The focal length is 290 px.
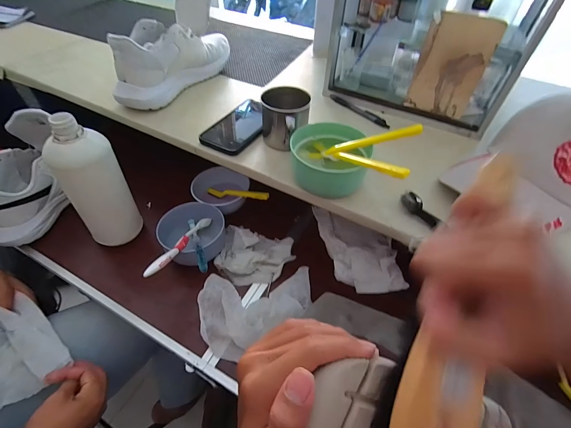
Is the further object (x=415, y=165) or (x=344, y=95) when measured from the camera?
(x=344, y=95)

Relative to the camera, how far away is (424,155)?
521 mm

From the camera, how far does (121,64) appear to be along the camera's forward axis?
0.480 metres

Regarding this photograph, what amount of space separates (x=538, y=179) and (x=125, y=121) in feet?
2.106

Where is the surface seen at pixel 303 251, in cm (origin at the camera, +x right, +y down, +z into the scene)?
(3.2, 6.8, 52.5)

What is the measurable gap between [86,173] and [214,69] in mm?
364

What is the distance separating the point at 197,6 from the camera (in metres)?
0.572

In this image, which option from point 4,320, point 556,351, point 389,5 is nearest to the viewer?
point 556,351

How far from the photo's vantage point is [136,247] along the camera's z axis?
1.747ft

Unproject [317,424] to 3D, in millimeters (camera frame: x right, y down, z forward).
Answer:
(20, 133, 185)

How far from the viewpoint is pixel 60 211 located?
55.1cm

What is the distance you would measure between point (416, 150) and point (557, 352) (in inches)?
16.58

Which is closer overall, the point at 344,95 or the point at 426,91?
the point at 426,91

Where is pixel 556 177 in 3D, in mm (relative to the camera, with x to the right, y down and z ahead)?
(333, -45, 359)

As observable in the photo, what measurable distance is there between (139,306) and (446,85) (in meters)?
0.612

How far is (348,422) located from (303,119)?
38.2cm

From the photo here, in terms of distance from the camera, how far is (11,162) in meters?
0.525

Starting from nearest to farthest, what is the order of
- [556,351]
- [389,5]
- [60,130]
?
[556,351], [60,130], [389,5]

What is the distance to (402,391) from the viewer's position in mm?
182

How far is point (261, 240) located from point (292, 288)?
112 millimetres

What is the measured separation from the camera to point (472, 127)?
0.502 m

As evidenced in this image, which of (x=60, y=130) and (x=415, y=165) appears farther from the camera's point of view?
(x=415, y=165)

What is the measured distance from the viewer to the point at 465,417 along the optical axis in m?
0.177
